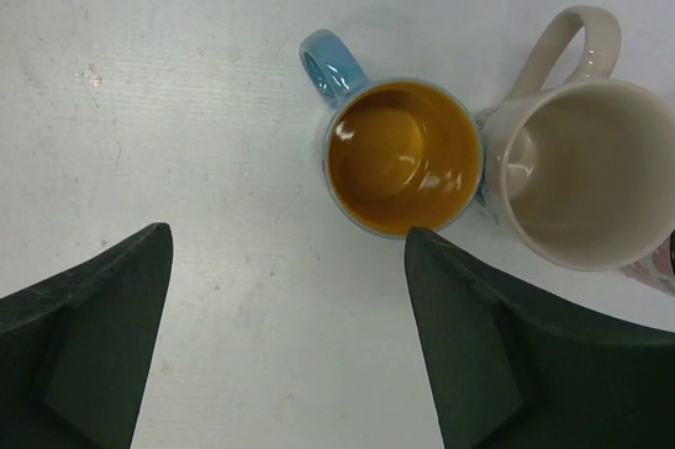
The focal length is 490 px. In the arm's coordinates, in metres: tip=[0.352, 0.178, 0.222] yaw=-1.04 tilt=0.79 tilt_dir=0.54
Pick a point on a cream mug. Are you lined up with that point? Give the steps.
Cream mug: at (596, 175)
Going straight down, the gripper lands at: (294, 176)
Gap right in the picture ≈ 0.179 m
Gap up in the picture ≈ 0.009 m
Picture right, in the arm's axes = (cos(yaw), sin(yaw)) = (cos(-1.04), sin(-1.04)) = (0.506, -0.862)
Picture up, in the arm's axes = (-sin(yaw), cos(yaw)) = (0.862, 0.506)
Move = gap right × picture right + gap up × picture up = 0.179 × (0.506, -0.862) + 0.009 × (0.862, 0.506) = (0.098, -0.150) m
Goal = tip + move = (0.352, 0.178) + (0.098, -0.150) = (0.450, 0.028) m
Distance to move = √(0.098² + (-0.150)²) = 0.179 m
Lined up (within 0.02 m)? 0.179 ≥ 0.02, so no
